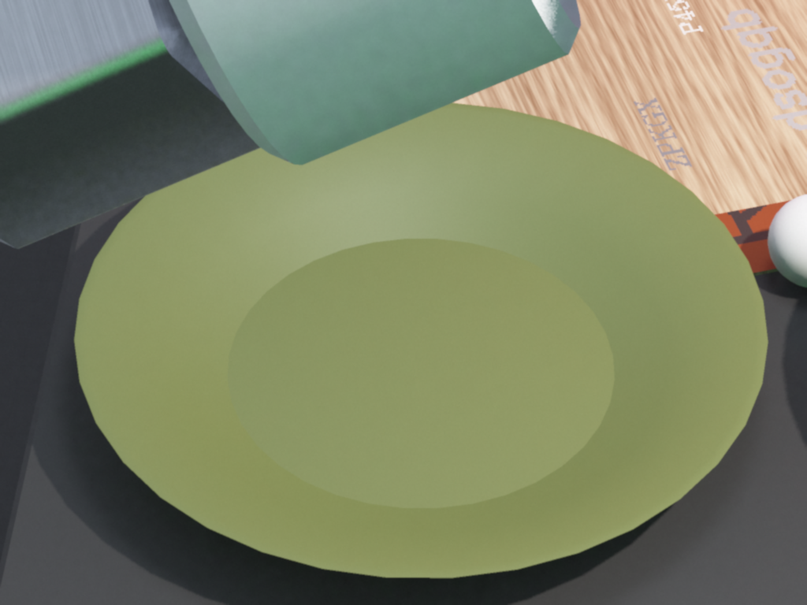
How much depth separates point 236,74 from the plate seen at 424,346?
Answer:
40.9 centimeters
Check: point 291,537 nearer than 40 centimeters to camera? Write 1 for yes and 0 for no.
Answer:
0
Can you measure point 548,425 to the plate seen at 424,346?
Answer:
4.6 centimeters
Please tell me the depth of point 548,425 as seen from the camera.
Answer:
83.1 centimeters
please estimate depth for point 318,164
Answer:
89.4 centimeters
Find the depth of point 635,538.
Answer:
80.8 centimeters
What's the range from the camera to point 391,131?
Answer:
90.0 centimeters
